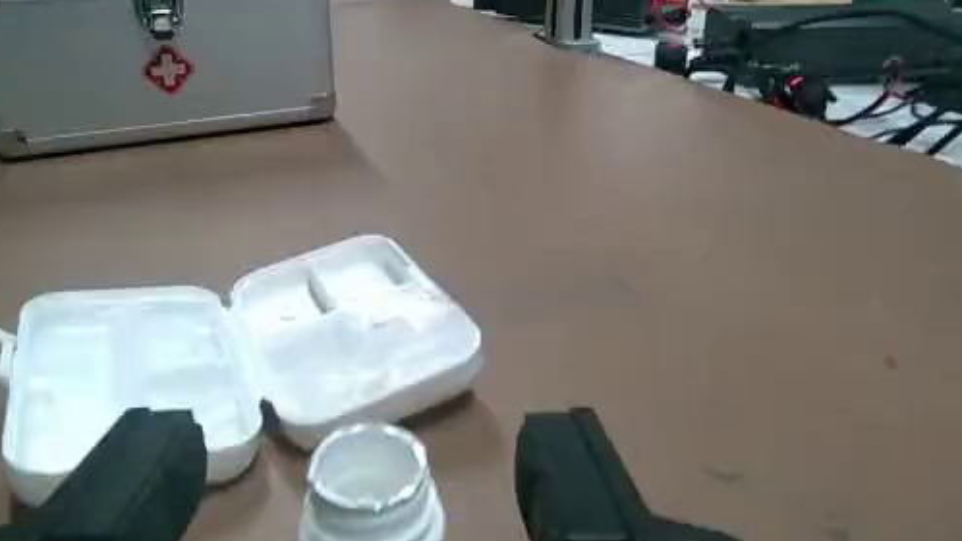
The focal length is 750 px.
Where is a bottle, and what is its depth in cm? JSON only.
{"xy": [371, 516], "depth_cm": 15.5}
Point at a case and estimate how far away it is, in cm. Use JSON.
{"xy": [337, 337], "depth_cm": 27.4}
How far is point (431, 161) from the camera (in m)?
0.51
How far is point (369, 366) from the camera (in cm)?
25.7
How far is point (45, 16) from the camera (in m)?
0.49
